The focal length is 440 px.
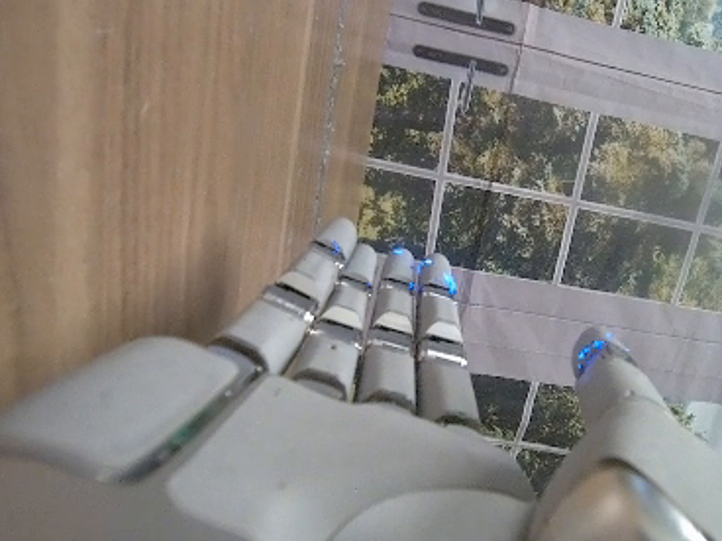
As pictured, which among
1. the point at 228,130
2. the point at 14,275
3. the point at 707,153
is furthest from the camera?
the point at 707,153

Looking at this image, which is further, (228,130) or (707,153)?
(707,153)

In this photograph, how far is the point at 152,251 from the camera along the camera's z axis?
16.2cm

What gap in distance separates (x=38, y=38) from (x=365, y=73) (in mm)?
414

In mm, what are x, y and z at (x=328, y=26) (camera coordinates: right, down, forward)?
(-17, -151, 318)

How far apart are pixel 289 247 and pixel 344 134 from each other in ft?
0.51

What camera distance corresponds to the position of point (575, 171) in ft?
1.92

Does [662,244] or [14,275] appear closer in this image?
[14,275]

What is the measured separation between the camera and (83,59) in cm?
12.2

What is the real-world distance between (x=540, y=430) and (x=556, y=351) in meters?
0.14

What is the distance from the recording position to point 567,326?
631mm

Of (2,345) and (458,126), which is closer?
(2,345)

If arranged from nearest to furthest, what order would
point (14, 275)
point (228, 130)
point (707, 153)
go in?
point (14, 275), point (228, 130), point (707, 153)

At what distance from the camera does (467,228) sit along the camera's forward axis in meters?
0.62

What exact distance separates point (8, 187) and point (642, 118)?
667 mm

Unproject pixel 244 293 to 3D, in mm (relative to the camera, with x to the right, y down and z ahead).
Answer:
(-58, 12, 254)

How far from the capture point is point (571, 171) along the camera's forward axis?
0.58 meters

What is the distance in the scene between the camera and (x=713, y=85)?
1.737 feet

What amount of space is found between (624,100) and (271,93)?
53.0 centimetres

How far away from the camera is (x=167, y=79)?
0.15 metres

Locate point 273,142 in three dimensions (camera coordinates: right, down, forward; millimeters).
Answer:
(-42, -62, 254)

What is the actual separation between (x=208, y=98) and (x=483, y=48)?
1.627 ft

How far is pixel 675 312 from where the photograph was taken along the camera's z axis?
60.2 cm
